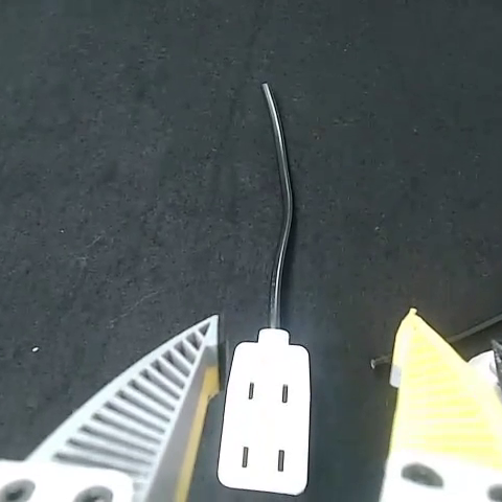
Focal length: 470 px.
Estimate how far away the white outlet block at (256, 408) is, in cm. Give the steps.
Real size ≈ 2.9 cm
Edges: (225, 405), (308, 414)
Size in pixels = √((308 - 225)² + (414 - 405)²) = 83 px
Distance = focal length × real size / size in pixels = 470 × 2.9 / 83 = 16.4 cm
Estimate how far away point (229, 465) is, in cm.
15.6
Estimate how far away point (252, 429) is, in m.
0.161
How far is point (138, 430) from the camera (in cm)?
8.6
